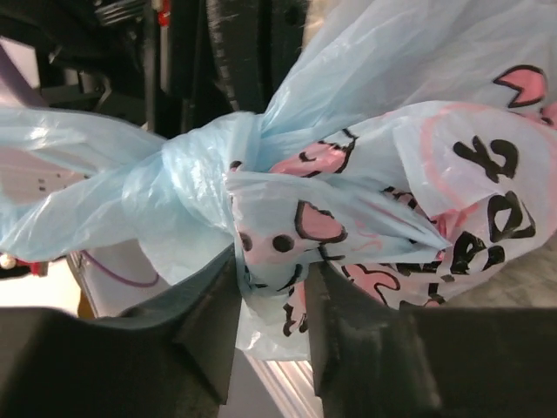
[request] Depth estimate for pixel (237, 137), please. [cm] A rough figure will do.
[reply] about 13 centimeters
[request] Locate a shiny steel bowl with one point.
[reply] not in this picture
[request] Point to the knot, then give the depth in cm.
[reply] (196, 178), 13 centimeters
